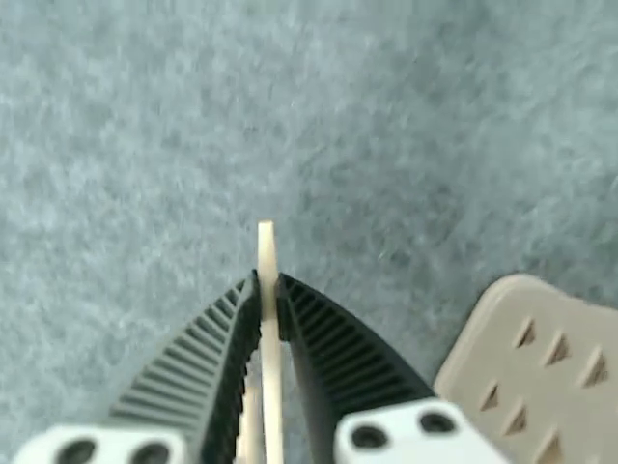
Q: i need the depth for pixel (63, 67)
In cm, please. Number only.
A: 16.4
Q: Camera-to-pixel (256, 43) range, in cm? Number only.
A: 16.6
Q: Tell me the distance from the camera to pixel (380, 36). In cm, please. Number only.
A: 16.8
Q: quick q: pixel (440, 232) under 8 cm from the cam? True or false?
A: false
Q: Looking at this photo, what's the depth of pixel (181, 146), in cm? Number only.
A: 17.1
Q: Quick one: depth of pixel (435, 239), in cm? Number only.
A: 18.3
Q: How much distance separates the camera from pixel (238, 49), in cm? Number only.
A: 16.5
Q: Measure the straight-line distance from pixel (238, 49) to pixel (256, 43). In cm, please. Number only.
A: 0.7
